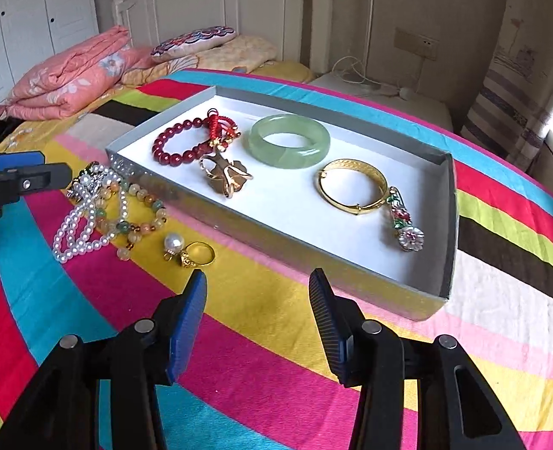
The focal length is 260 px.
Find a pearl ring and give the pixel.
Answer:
(192, 253)

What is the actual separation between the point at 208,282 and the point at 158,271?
3.6cm

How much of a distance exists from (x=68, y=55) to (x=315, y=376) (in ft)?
4.20

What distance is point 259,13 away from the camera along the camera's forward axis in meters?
0.88

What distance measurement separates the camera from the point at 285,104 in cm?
27.3

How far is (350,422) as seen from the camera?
0.340 feet

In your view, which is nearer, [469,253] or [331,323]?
[331,323]

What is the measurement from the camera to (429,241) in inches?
6.98

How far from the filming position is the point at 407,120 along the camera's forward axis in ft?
1.06

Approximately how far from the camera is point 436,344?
2.67 inches

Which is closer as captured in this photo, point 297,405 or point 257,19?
point 297,405

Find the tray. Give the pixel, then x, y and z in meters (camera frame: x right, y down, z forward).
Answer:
(451, 229), at (0.123, 0.005, 0.156)

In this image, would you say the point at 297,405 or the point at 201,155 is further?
the point at 201,155

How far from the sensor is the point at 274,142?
258 mm

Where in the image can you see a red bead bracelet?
[181,143]

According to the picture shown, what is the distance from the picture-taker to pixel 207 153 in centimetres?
23.7

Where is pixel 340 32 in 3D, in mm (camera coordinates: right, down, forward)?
(275, -763, 828)

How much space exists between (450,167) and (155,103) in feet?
1.29

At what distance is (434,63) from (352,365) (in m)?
1.10

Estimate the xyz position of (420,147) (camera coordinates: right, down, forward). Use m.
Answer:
(0.144, -0.074, 0.225)
